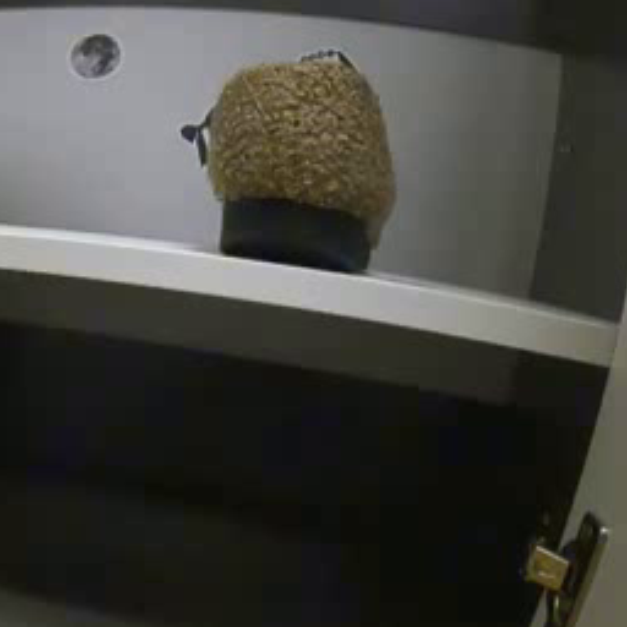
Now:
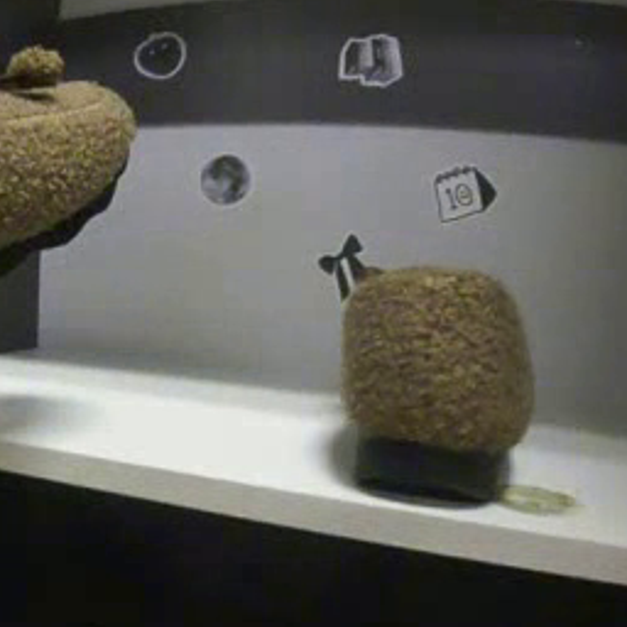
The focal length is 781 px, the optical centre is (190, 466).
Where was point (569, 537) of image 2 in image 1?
[436, 297]
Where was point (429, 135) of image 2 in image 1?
[298, 22]
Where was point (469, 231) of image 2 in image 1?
hidden
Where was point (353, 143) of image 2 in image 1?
[224, 26]
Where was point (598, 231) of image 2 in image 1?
[454, 112]
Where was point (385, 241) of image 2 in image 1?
hidden
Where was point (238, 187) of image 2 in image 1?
[107, 62]
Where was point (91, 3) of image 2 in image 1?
out of view
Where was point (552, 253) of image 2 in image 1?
[407, 131]
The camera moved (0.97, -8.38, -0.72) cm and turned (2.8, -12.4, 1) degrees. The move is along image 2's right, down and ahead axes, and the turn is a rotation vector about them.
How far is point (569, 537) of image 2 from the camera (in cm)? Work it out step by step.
Match in image 1: (436, 297)
Lens distortion: too large to triangulate
Depth ≈ 23.9 cm
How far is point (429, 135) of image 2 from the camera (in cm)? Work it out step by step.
Match in image 1: (298, 22)
Lens distortion: too large to triangulate
Depth ≈ 46.4 cm
